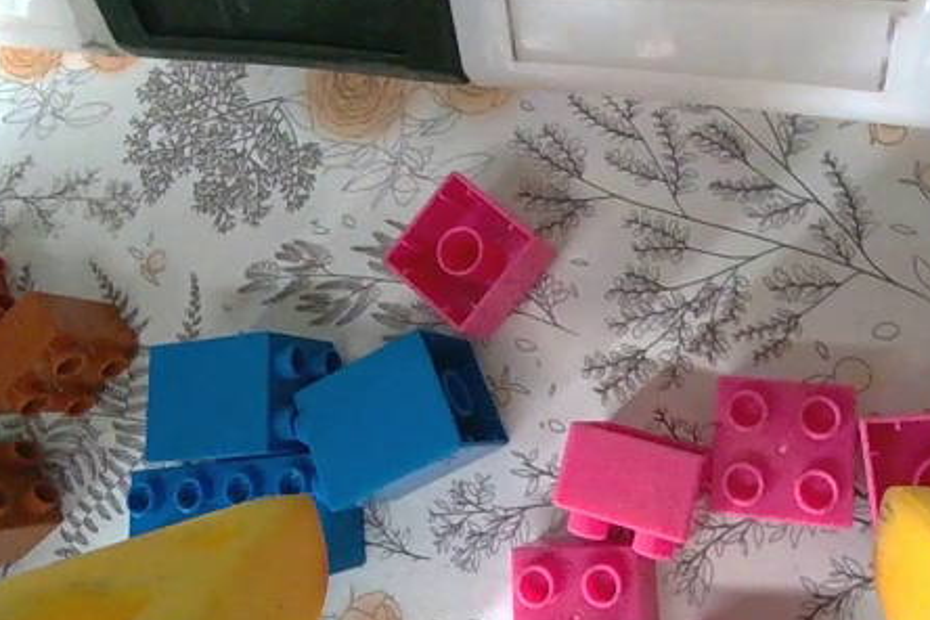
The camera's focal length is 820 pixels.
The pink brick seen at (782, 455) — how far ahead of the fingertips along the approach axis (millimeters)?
76 millimeters
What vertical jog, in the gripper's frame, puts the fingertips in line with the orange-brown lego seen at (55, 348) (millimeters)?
62 millimeters down
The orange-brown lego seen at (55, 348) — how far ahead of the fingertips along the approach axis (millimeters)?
131 millimeters
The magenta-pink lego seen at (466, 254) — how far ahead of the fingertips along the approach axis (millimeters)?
123 millimeters
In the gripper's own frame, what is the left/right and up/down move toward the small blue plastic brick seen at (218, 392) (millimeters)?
98 millimeters left / 60 millimeters down
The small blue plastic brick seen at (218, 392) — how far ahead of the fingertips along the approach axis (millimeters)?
107 millimeters
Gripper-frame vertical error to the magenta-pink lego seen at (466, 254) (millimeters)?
27 millimeters down
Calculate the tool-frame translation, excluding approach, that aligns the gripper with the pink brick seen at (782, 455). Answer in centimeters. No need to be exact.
4 centimeters right / 5 centimeters down
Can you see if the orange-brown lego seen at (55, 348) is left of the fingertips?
yes
